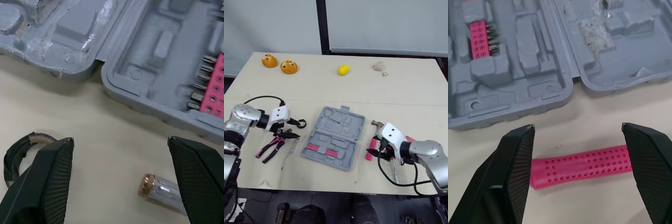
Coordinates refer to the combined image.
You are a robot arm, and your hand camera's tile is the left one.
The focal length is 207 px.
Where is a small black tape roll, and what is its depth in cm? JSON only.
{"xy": [17, 154], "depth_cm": 13.6}
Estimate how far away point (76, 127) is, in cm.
15.0
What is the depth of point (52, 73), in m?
0.15
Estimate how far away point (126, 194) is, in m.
0.13
